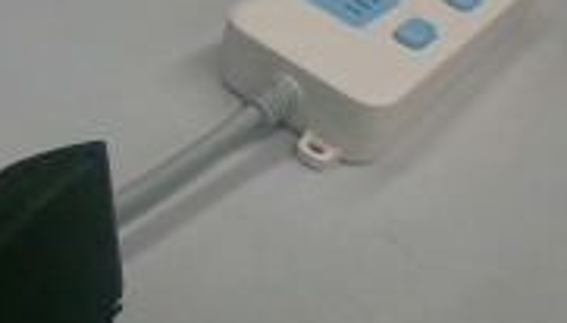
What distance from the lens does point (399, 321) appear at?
7.72 inches

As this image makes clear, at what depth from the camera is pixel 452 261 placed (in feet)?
0.70

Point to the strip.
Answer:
(386, 26)

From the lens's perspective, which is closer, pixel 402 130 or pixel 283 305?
pixel 283 305

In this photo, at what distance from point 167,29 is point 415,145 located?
10.9 cm

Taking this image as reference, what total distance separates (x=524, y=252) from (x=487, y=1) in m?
0.12

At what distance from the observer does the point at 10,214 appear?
73 millimetres

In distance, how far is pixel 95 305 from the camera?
8.6 cm

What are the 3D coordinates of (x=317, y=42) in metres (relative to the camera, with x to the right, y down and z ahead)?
(0.012, -0.042, 0.236)

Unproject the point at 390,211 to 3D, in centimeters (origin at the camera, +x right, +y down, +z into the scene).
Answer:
(3.6, 1.7, 22.5)

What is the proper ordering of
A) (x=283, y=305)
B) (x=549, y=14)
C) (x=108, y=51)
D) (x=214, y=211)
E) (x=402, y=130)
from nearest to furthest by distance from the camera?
(x=283, y=305) < (x=214, y=211) < (x=402, y=130) < (x=108, y=51) < (x=549, y=14)

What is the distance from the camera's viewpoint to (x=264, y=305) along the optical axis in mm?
195

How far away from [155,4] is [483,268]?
171 millimetres

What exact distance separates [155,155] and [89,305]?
0.479 feet

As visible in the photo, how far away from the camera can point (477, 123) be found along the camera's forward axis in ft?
0.87

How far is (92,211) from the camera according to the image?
0.09 m

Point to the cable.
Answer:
(192, 164)

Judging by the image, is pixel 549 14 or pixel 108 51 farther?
pixel 549 14

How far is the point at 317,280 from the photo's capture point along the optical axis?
20.2cm
